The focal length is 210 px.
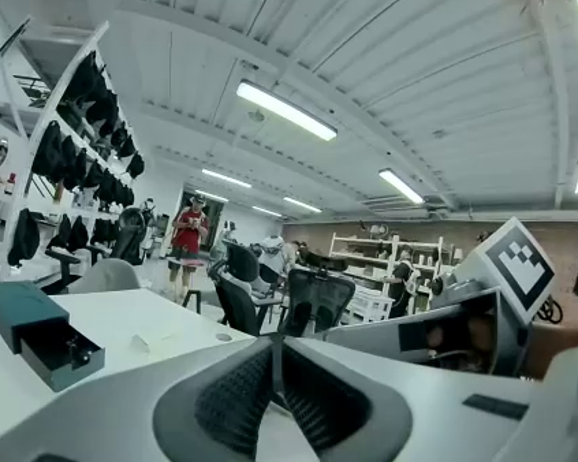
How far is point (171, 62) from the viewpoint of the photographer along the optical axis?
6.145 feet

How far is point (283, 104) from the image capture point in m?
1.958

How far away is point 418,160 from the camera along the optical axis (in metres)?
2.852

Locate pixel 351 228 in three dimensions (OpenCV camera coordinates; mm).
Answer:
(1502, -51, 4843)

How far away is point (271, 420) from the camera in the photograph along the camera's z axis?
1164 mm

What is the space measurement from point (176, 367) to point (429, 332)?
0.145 m

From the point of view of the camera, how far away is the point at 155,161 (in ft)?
13.095

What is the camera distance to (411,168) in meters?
2.874

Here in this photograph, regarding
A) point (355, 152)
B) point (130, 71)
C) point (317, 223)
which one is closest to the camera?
point (130, 71)

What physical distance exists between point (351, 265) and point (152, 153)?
5205 millimetres

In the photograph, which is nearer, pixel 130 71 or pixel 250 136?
pixel 130 71

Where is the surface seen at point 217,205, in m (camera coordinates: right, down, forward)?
(-1.628, -0.588, 4.553)

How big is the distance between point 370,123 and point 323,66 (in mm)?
907

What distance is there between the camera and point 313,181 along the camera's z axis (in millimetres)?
4478

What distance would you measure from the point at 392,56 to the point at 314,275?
2.046 metres

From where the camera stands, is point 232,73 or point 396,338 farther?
point 232,73

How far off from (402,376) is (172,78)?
3.362 m

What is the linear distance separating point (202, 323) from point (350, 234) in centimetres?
445.7

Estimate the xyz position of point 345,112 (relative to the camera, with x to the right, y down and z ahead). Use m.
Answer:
(0.652, -1.354, 2.161)

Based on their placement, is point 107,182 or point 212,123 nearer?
point 107,182

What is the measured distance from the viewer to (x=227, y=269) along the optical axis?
1.027 meters

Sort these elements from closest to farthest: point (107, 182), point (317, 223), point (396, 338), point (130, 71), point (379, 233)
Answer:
point (396, 338) < point (107, 182) < point (130, 71) < point (379, 233) < point (317, 223)

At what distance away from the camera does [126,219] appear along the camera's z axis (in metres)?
1.202
